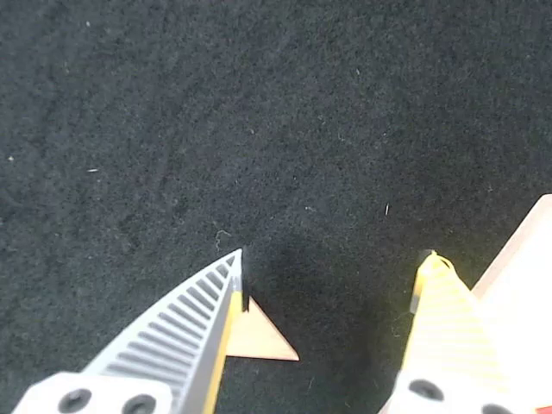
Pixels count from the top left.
* **the spot at pixel (x=41, y=109) distance to camera:** 5.6 inches
* **3D dist the spot at pixel (x=414, y=227) to the spot at pixel (x=274, y=264):** 2.3 inches
* **the spot at pixel (x=414, y=227) distance from viewpoint:** 6.2 inches
* **depth to the spot at pixel (x=63, y=26):** 5.6 inches
* **distance from the spot at pixel (x=310, y=114) to the spot at pixel (x=65, y=211):** 3.8 inches
